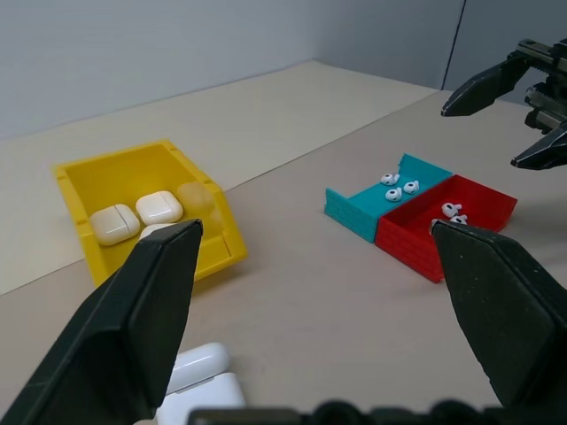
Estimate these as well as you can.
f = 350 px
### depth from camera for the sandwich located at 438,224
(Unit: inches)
Sandwich not found

### Calculate the distance from the red-and-teal tray located at 415,207 to point 221,359. (Unit: inches)
10 inches

### Please identify which of point 200,93 and point 164,281 is nearest the camera.
Point 164,281

